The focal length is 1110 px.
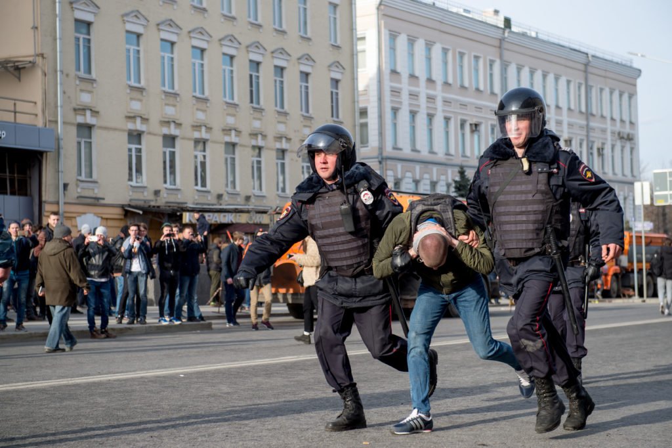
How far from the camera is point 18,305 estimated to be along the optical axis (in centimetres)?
1747

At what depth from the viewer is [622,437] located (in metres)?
6.67

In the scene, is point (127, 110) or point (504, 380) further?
point (127, 110)

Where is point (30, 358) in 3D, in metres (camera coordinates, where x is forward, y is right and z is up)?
(13.09, -3.61, -1.60)

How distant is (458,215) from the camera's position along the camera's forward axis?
6930 millimetres

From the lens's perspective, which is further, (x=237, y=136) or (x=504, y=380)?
(x=237, y=136)

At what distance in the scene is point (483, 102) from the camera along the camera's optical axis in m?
57.5

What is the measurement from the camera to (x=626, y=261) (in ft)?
132

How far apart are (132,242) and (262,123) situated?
21.9m

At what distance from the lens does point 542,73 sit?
61.7m

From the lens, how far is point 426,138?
52.8 meters

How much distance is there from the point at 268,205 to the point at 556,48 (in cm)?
2836

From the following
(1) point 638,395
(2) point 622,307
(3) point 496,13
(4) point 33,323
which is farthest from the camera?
(3) point 496,13

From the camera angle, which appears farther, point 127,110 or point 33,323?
point 127,110

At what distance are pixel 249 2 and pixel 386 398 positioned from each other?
32.9 metres

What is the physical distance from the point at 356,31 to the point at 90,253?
102 ft

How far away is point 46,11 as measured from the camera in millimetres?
31719

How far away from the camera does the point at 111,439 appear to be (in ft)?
22.3

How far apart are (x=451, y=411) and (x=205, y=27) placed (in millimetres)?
31530

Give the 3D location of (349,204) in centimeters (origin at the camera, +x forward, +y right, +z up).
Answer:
(714, 9, 12)

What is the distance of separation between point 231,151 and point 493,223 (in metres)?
32.8

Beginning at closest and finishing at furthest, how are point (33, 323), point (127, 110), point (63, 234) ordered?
point (63, 234) → point (33, 323) → point (127, 110)

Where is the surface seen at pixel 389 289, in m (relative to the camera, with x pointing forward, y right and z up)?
(7.12, 0.34, -0.42)
